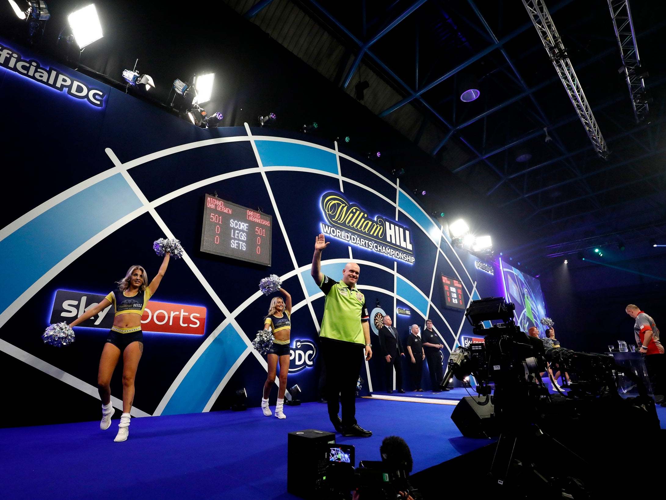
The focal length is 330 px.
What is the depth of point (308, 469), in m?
1.789
